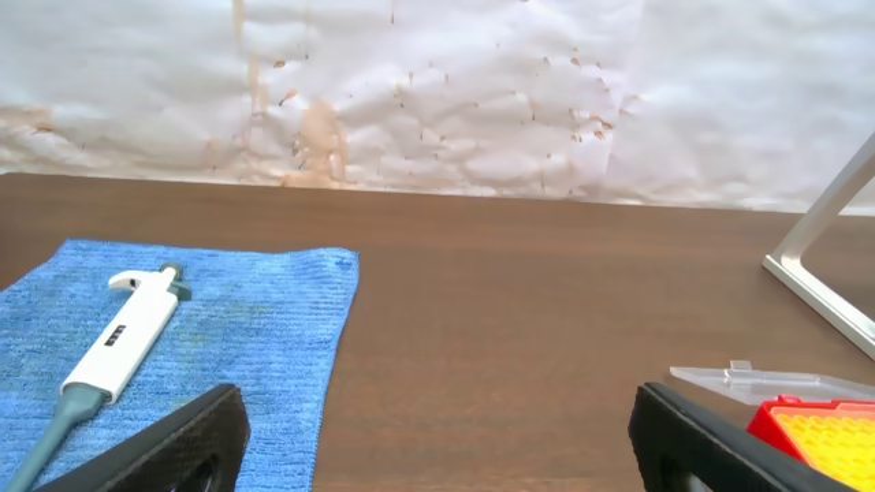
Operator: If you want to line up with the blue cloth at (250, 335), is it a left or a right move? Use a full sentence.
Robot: The blue cloth at (250, 335) is positioned to the gripper's left.
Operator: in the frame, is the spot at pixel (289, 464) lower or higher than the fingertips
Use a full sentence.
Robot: In the frame, the spot at pixel (289, 464) appears lower than the fingertips.
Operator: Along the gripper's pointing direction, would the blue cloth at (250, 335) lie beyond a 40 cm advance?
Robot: No.
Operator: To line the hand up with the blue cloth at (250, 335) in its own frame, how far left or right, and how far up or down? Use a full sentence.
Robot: To line the gripper up with the blue cloth at (250, 335) in its own frame, it should move 15.2 cm to the left and 14.2 cm down.
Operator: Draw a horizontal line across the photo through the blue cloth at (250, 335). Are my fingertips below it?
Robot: Yes.
